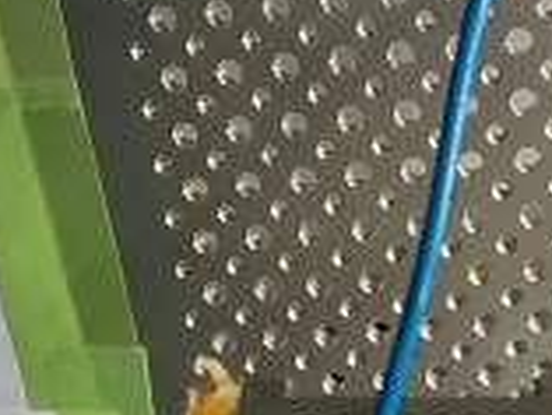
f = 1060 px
Query: Can you estimate how far point (479,212) is from point (61,265) in cm? Format: JSON
Result: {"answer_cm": 15.8}
Query: Give me the depth of point (72,19). I need it in cm. Format: JSON
Result: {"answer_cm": 38.1}
Query: What is the true 3D distance from point (149,223) to point (79,174) in cm? Format: JSON
Result: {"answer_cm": 3.0}
Query: please estimate depth for point (237,188)
I need it in cm. Format: JSON
Result: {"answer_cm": 38.5}
Query: camera to point (479,212) distance pls
I need it in cm. Format: JSON
Result: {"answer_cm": 37.1}
Query: Distance of point (149,223) from the lens in cm? Format: JSON
Result: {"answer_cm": 39.6}
Query: What's the camera depth reading for point (61,265) in cm? Format: JSON
Result: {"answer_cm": 40.9}
